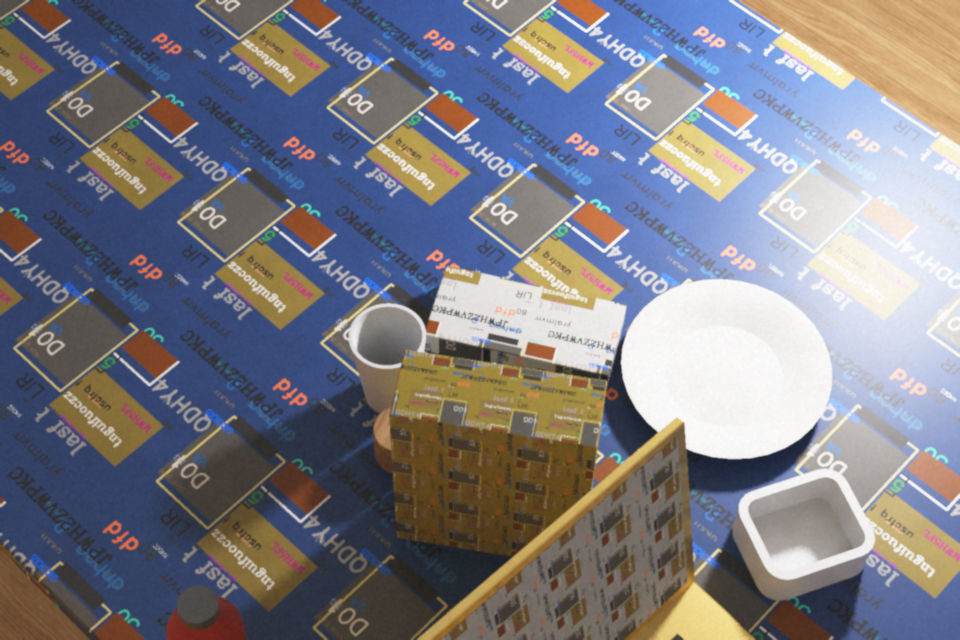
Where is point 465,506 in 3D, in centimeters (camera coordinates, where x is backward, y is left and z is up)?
(-142.8, 1.2, -15.1)

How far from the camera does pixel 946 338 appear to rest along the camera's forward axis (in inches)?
63.62

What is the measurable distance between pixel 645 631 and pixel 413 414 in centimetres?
28.6

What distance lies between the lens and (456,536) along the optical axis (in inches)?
58.12

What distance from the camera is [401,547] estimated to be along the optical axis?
1494mm

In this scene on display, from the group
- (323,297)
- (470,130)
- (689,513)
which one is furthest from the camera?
(470,130)

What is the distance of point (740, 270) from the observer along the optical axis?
1655mm

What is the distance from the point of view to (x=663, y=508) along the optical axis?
4.449 ft

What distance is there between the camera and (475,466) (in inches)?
53.86

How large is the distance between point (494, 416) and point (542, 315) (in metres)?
0.281

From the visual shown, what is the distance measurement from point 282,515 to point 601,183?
460mm

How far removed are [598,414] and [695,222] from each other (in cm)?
41.1

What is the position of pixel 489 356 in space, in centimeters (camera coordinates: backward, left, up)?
(-158.1, -0.9, -3.3)

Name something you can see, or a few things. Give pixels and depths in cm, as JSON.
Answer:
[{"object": "box", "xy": [489, 450], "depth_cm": 134.3}]

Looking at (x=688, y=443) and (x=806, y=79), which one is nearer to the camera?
(x=688, y=443)

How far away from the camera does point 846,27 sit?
106.73 inches

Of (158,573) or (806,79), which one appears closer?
(158,573)

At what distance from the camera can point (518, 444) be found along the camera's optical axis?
1.327 m
